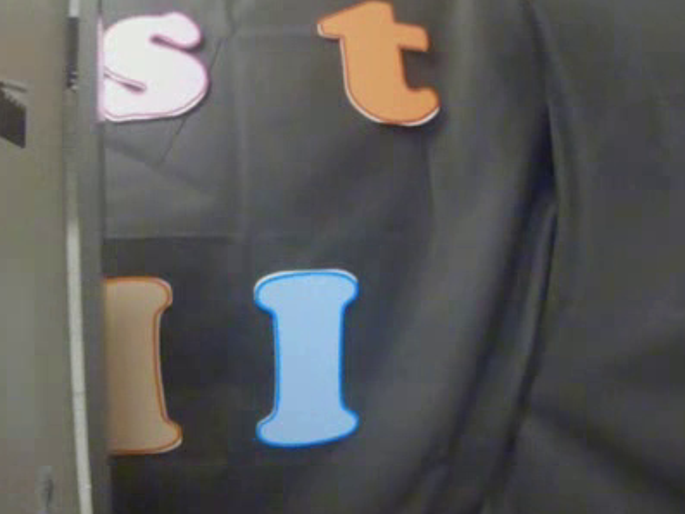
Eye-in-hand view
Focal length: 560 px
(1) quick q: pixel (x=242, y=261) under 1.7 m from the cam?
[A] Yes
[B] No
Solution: A
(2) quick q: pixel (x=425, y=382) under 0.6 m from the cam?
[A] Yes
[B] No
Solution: B
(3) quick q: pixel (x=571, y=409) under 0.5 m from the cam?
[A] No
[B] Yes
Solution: A
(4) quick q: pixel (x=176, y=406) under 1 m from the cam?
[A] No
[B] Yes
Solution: B
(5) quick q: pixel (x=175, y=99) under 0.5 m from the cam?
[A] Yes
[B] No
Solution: B
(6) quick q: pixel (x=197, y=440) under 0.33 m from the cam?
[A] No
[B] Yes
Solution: A
